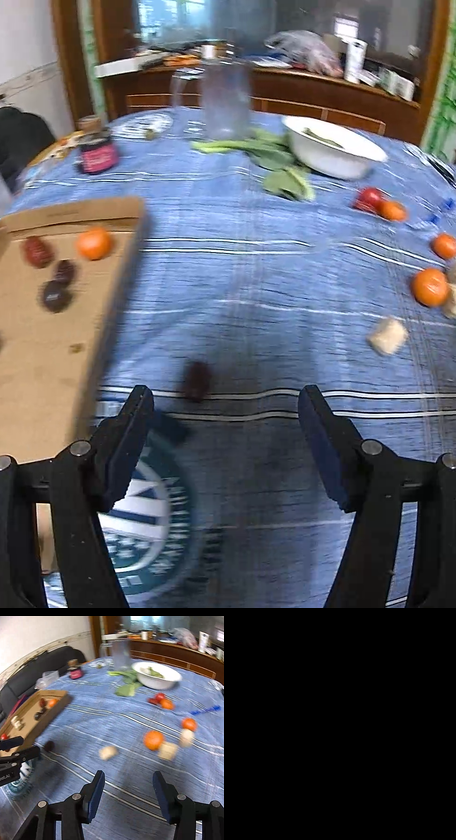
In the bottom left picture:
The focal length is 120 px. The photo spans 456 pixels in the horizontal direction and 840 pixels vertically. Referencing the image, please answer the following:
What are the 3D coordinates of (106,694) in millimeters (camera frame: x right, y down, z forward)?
(-18, -97, 346)

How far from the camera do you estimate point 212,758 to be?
0.168m

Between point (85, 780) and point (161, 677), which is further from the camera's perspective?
point (161, 677)

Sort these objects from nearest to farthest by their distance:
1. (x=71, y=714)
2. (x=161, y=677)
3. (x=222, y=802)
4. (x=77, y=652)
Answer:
(x=222, y=802)
(x=71, y=714)
(x=161, y=677)
(x=77, y=652)

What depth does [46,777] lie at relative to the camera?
0.199m

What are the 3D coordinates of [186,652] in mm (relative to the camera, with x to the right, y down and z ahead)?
(484, -552, 596)

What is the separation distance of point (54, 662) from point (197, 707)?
1.340 meters

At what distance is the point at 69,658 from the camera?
115.2 cm

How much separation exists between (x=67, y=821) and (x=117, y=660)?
0.485 metres

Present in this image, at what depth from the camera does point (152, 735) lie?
199mm

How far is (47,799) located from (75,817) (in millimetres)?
169

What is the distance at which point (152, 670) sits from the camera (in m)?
0.363

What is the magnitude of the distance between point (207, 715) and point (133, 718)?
205 millimetres

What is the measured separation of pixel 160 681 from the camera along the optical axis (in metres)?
0.300

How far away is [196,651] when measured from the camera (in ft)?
1.788

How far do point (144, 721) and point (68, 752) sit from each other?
0.562ft

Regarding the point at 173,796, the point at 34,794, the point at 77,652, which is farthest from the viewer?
the point at 77,652

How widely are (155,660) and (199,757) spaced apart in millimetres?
889

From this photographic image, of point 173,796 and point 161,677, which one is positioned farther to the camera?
point 161,677

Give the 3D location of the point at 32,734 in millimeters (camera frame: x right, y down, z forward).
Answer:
(-203, 9, 258)

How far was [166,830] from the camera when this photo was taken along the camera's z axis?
11.0 centimetres

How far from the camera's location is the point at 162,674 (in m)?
0.358

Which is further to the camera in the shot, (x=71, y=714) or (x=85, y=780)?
(x=71, y=714)
